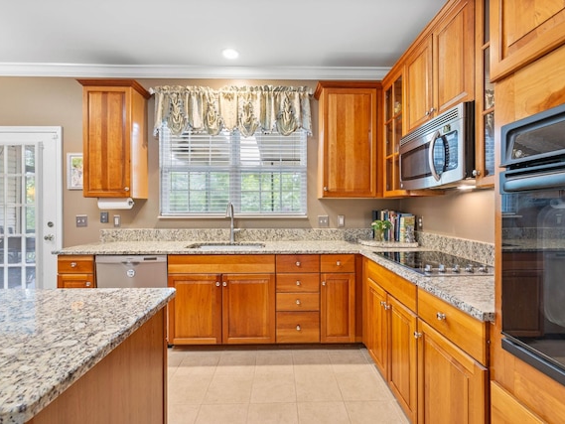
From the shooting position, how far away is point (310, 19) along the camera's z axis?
2452mm

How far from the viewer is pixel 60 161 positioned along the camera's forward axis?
3.27m

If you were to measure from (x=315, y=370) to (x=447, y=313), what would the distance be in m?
1.41

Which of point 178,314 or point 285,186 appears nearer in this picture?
point 178,314

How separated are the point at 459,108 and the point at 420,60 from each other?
721 millimetres

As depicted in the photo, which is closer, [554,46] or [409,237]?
[554,46]

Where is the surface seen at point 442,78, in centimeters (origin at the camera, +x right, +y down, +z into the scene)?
(94, -78, 189)

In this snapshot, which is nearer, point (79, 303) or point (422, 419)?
point (79, 303)

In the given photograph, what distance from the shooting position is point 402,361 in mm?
1814

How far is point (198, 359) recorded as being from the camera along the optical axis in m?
2.63

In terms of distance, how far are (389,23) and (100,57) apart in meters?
2.59

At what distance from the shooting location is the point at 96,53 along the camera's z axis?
9.81ft

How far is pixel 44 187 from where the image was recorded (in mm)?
3251

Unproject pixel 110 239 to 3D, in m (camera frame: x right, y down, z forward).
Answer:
(-1.72, 0.28, 3.29)

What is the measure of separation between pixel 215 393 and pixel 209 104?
2504 mm

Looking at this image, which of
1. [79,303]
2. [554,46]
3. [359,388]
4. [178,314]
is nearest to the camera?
[554,46]

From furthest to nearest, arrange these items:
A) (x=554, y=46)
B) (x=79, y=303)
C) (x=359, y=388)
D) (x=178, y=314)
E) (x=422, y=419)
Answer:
(x=178, y=314) → (x=359, y=388) → (x=422, y=419) → (x=79, y=303) → (x=554, y=46)

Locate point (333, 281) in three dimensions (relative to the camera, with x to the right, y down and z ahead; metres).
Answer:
(0.43, 0.58, 2.72)

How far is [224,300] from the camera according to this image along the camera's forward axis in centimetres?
271

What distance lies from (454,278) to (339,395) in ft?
3.79

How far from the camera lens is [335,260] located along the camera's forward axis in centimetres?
271

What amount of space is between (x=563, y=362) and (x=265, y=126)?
285 centimetres

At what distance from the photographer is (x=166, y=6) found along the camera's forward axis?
231cm
